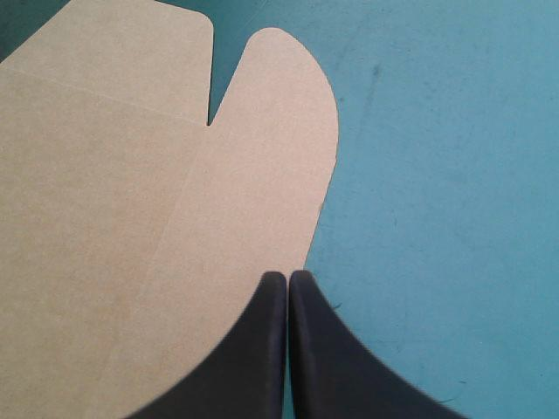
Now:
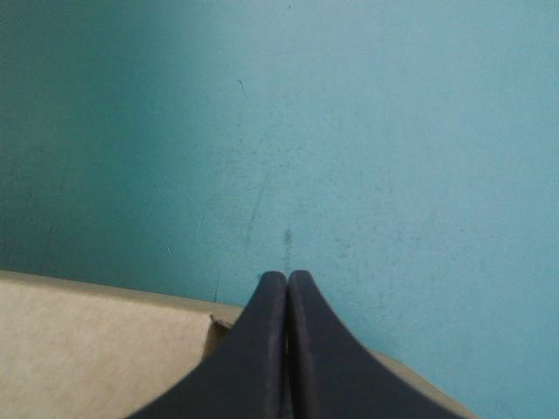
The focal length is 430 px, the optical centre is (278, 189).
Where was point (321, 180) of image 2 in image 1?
[420, 29]
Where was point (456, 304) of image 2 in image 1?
[535, 159]
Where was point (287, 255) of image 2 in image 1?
[373, 86]
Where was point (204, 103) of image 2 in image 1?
out of view
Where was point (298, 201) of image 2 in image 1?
[393, 42]
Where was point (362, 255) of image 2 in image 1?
[449, 100]
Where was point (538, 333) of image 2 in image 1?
out of view
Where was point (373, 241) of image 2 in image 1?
[462, 90]
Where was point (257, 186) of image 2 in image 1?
[354, 22]
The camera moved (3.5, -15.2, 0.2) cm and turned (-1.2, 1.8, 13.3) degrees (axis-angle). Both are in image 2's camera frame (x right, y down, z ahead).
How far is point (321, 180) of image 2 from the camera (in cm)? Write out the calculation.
In image 1: (420, 29)
Lens distortion: small
Without the rotation = (420, 29) rotated by (1.2, -1.8, -13.3) degrees = (365, -7)
Parallax in y = -7 − 180 = -187 px
Pixels from centre = -7 − 189 = -196 px
Depth = (focal length × move down − pixels from centre × move ahead) ÷ parallax = (430 × (-15.2) − (-196) × 0.2) ÷ (-187) = (-6536 − (-39.2)) ÷ (-187) = -6496.8 ÷ (-187) = 34.7 cm
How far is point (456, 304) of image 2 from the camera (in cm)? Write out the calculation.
In image 1: (535, 159)
Lens distortion: small
Without the rotation = (535, 159) rotated by (1.2, -1.8, -13.3) degrees = (503, 95)
Parallax in y = 95 − 304 = -209 px
Pixels from centre = 95 − 189 = -94 px
Depth = (focal length × move down − pixels from centre × move ahead) ÷ parallax = (430 × (-15.2) − (-94) × 0.2) ÷ (-209) = (-6536 − (-18.8)) ÷ (-209) = -6517.2 ÷ (-209) = 31.2 cm
